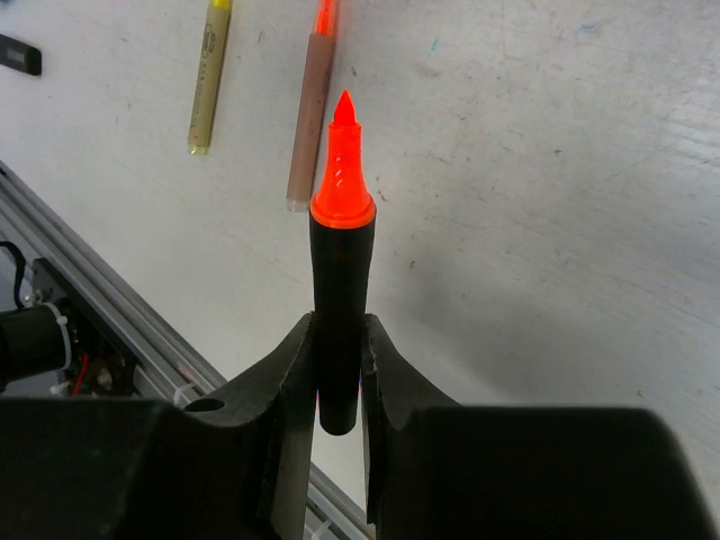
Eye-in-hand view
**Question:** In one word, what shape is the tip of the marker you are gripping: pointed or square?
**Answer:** Pointed

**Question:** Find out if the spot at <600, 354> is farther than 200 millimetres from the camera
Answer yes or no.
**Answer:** no

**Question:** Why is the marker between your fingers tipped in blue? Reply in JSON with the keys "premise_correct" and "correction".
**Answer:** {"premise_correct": false, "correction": "The tip of the marker is bright orange-red, not blue."}

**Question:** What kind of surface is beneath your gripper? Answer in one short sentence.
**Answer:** It is a pale grey, scuffed flat surface with small marks on it.

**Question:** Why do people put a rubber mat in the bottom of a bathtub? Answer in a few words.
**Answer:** To avoid slipping

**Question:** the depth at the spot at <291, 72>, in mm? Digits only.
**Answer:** 219

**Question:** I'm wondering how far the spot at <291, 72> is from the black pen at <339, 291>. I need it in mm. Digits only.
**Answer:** 150

